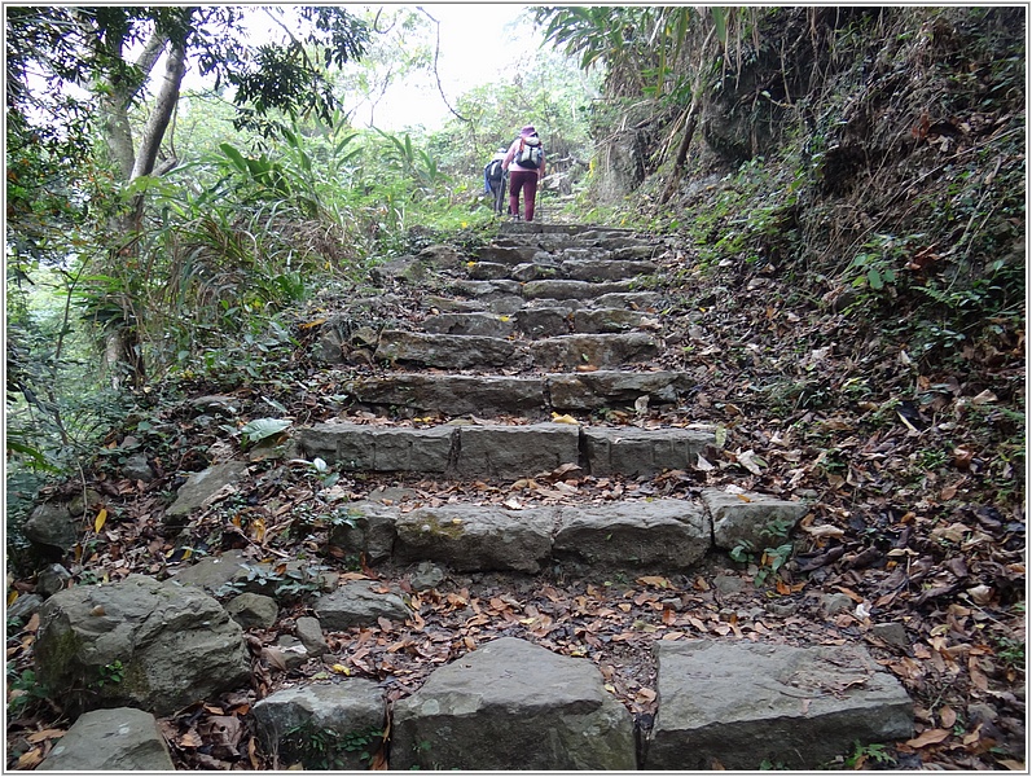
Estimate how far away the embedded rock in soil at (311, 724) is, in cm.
167.4
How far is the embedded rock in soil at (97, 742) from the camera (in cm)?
149.4
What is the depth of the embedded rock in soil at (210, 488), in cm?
270.1
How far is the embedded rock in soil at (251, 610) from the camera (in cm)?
206.1
